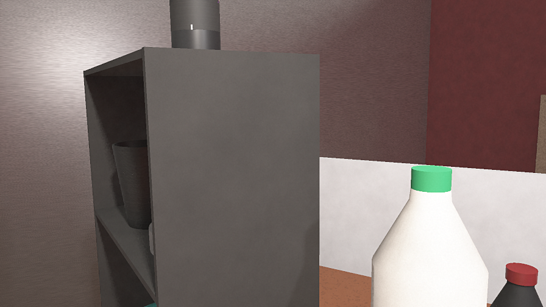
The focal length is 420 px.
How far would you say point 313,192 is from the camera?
40.7cm

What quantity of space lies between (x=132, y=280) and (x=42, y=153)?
2040 mm

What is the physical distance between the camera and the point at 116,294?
64.5 cm

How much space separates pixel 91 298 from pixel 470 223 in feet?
7.935

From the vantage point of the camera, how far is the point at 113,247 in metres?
0.635

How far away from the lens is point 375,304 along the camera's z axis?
33.6cm

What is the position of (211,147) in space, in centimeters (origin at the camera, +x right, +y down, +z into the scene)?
(-5.1, -0.5, 34.6)

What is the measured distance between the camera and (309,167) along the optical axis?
40.1 cm

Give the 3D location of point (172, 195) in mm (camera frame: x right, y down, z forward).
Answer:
(-80, 34, 333)

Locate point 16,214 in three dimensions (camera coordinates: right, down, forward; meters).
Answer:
(-1.442, 0.340, 2.352)

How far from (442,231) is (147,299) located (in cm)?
51.8

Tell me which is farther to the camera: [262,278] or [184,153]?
[262,278]

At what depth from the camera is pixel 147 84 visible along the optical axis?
1.029 ft

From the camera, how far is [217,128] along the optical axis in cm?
34.7

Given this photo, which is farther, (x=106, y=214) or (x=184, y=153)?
(x=106, y=214)

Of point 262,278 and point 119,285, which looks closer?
point 262,278

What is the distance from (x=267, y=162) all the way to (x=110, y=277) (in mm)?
399

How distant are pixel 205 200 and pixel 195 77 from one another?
0.101 meters

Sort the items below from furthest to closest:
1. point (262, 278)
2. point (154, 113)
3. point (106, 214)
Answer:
1. point (106, 214)
2. point (262, 278)
3. point (154, 113)

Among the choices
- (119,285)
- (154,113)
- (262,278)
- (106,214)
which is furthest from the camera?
(119,285)

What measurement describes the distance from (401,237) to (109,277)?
484 millimetres

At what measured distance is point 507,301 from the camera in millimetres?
445

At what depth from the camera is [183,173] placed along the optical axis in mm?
336
